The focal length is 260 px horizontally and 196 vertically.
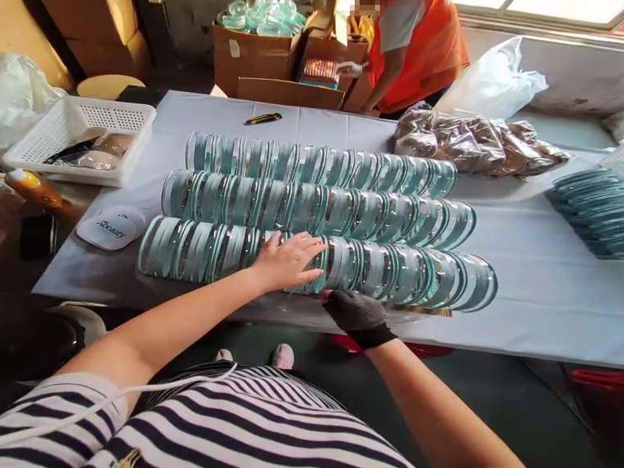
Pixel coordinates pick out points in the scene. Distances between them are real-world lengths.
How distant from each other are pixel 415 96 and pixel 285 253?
1495 mm

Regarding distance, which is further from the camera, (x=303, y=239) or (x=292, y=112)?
(x=292, y=112)

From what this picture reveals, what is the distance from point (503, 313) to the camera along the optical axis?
36.96 inches

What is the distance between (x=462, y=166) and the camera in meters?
1.09

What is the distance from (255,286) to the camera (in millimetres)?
367

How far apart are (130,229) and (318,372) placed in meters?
1.54

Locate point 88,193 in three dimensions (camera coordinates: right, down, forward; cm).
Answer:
(-73.4, -18.0, 72.3)

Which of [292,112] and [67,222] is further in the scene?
[292,112]

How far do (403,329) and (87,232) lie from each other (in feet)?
3.04

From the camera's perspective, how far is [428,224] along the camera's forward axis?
2.020ft

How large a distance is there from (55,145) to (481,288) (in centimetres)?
123.8

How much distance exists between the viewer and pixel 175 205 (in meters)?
0.49

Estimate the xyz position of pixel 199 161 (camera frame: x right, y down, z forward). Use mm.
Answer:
(-268, -231, 583)

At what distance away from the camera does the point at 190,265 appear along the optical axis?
1.386 feet

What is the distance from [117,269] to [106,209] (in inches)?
9.97

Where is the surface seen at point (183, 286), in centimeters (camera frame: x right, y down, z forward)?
(-27.2, 14.9, 49.3)

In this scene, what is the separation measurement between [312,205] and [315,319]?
1.081ft

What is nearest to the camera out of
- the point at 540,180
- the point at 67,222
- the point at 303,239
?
the point at 303,239

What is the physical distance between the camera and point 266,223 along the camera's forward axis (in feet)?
1.73

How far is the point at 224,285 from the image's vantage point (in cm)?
34.3

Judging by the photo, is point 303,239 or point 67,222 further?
point 67,222

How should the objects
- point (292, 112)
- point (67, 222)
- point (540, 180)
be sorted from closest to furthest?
point (67, 222) → point (292, 112) → point (540, 180)

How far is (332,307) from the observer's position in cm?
44.4
